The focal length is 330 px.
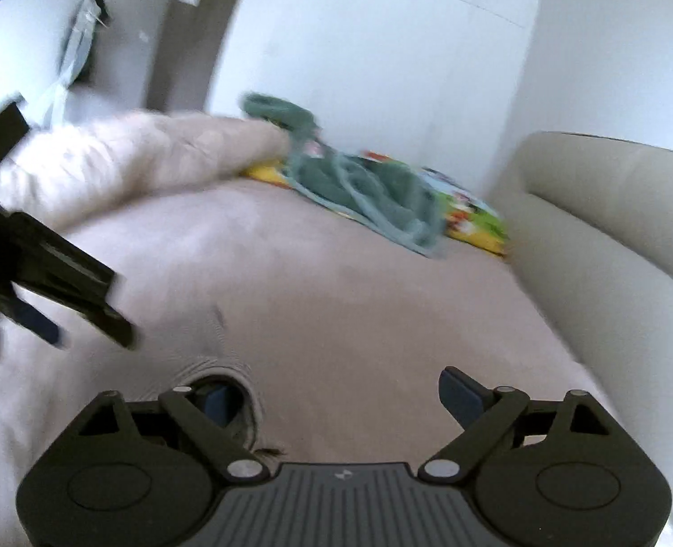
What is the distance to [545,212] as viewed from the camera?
2.899 ft

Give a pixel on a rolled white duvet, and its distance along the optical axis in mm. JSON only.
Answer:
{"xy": [138, 155], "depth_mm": 608}

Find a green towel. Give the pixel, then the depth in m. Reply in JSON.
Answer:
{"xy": [375, 191], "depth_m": 0.965}

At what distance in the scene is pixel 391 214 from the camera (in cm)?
92.9

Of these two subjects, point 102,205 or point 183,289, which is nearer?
point 183,289

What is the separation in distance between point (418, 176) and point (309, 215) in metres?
0.425

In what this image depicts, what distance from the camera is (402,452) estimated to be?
0.282 metres

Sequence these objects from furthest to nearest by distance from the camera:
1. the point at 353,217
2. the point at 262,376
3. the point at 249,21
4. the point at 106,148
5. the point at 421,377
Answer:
the point at 249,21 → the point at 353,217 → the point at 106,148 → the point at 421,377 → the point at 262,376

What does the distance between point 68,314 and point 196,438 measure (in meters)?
0.379

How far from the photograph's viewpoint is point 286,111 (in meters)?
1.092

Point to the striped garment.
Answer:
(250, 393)

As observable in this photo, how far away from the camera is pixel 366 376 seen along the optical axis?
0.370 meters

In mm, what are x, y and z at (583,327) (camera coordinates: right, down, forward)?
(545, 111, 570)

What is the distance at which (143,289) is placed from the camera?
15.41 inches

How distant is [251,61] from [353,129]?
2.741 feet

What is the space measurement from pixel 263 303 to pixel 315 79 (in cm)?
177.0

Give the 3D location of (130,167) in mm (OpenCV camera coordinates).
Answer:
(-446, -235, 588)

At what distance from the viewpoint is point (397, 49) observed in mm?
1578

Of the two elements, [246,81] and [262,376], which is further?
[246,81]

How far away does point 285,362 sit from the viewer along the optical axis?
1.165 feet
